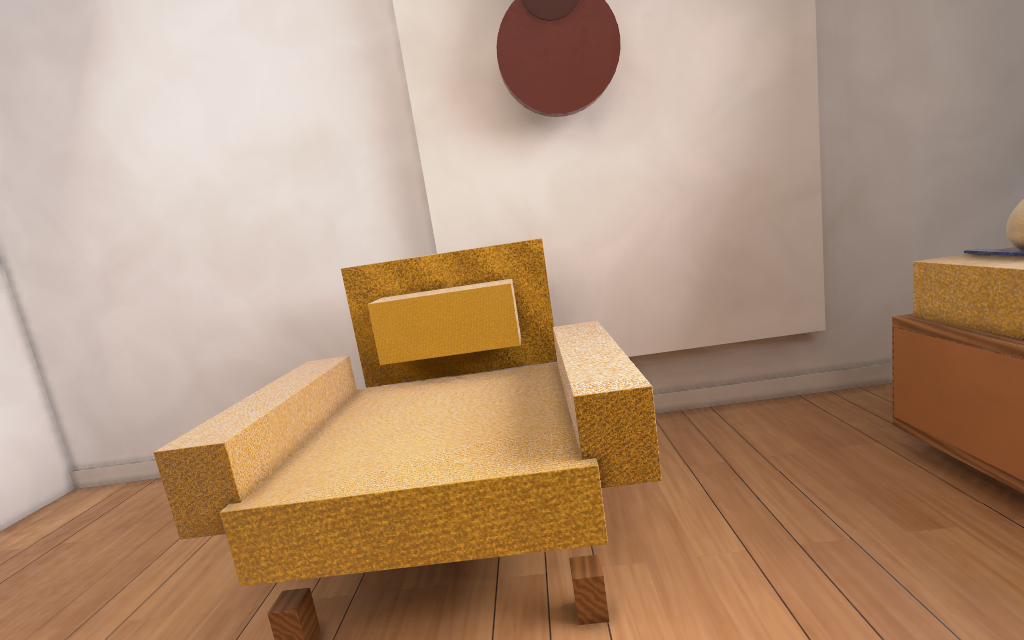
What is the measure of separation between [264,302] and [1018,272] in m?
2.50

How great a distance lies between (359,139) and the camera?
1.94m

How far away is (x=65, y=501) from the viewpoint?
2128mm

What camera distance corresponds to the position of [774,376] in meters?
2.08

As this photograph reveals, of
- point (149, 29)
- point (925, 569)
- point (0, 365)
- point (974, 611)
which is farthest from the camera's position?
point (0, 365)

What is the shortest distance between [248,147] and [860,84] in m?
2.49

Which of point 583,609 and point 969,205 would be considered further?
point 969,205

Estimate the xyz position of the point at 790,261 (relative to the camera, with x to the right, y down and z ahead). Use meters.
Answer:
(1.129, -0.237, 1.900)

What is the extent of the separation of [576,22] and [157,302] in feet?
6.89

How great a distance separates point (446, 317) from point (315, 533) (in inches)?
31.35

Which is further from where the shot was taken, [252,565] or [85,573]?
[85,573]

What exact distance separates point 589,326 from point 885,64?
160.6 cm

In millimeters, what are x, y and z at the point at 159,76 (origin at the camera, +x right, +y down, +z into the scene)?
(-1444, -997, 1919)

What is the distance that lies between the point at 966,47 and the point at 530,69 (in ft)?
5.63

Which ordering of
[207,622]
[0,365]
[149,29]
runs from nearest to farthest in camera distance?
[207,622] < [149,29] < [0,365]

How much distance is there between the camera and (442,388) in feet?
5.28

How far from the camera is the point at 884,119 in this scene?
1.88 m

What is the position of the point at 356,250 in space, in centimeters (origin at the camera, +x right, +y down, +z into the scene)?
(-67.3, -30.1, 202.7)

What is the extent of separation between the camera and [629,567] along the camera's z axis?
120.6cm

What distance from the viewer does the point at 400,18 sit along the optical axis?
1.77 meters

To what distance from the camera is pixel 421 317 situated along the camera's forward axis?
161.4 cm

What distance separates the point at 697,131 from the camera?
1819mm
